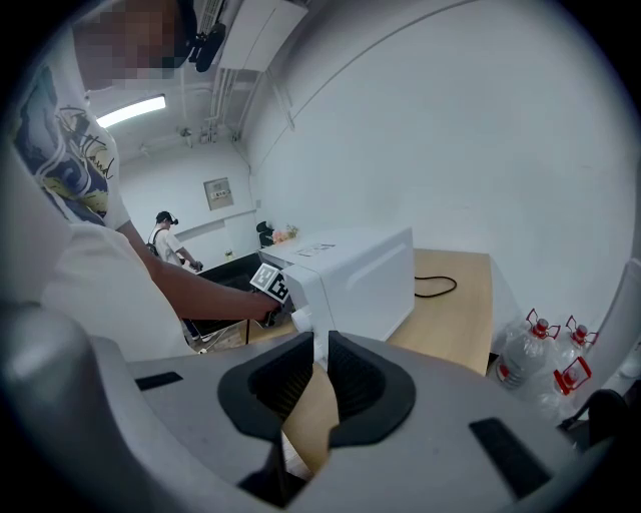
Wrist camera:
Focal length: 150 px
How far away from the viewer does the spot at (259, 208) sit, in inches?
Estimated at 103.4in.

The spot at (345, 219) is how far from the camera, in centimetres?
Maybe 122.4cm.

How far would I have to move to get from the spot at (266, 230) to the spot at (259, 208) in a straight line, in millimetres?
That's roughly 491mm.

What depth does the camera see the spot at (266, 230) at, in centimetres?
Looks like 251.4cm.

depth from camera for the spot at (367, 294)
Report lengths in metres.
0.255m, roughly.

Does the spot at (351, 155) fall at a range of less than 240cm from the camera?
Yes.

